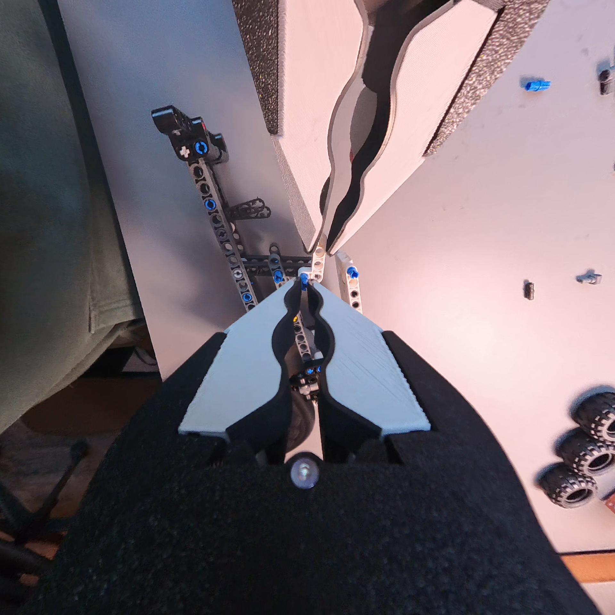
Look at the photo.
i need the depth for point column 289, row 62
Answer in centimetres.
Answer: I'd say 7.9 centimetres.
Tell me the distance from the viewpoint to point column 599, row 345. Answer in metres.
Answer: Point column 599, row 345 sits about 0.264 metres away.
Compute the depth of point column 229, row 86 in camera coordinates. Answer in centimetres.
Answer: Somewhere near 17.2 centimetres.
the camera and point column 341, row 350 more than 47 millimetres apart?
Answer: yes
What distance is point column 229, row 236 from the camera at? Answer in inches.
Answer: The depth is 5.9 inches.
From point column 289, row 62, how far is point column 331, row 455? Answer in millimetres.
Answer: It's about 326 millimetres.
